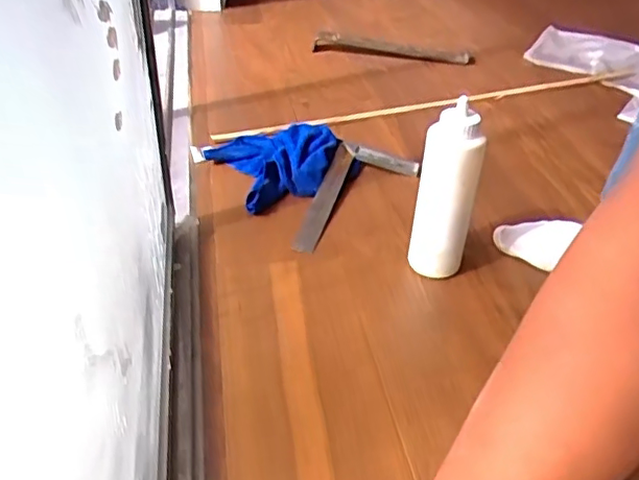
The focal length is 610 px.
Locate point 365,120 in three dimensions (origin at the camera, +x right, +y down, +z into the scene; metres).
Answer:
(0.076, -0.196, 0.995)

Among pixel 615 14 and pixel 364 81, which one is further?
pixel 615 14

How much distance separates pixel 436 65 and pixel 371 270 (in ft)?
1.990

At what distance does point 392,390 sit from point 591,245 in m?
0.301

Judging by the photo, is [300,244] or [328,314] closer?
[328,314]

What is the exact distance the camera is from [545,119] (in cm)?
102.8

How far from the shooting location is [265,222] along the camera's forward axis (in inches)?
30.79

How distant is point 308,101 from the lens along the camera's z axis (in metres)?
1.034

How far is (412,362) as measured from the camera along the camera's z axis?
59.7cm

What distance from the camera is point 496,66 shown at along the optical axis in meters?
1.218

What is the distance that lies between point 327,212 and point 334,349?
0.228m

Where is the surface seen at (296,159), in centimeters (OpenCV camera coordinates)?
(-3.2, -11.1, 83.5)

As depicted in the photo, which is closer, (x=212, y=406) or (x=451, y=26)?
(x=212, y=406)

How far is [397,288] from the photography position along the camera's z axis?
2.255 feet

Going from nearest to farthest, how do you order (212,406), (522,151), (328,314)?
1. (212,406)
2. (328,314)
3. (522,151)

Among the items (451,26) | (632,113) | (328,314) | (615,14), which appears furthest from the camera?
(615,14)

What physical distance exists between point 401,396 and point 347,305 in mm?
133

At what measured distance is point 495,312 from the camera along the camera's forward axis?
2.124 feet

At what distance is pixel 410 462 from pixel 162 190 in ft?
1.278

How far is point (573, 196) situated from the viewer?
84.8cm

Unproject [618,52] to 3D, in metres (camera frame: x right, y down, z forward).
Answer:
(0.593, -0.372, 1.204)

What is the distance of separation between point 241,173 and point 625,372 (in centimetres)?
65.2

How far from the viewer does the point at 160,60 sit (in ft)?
3.958
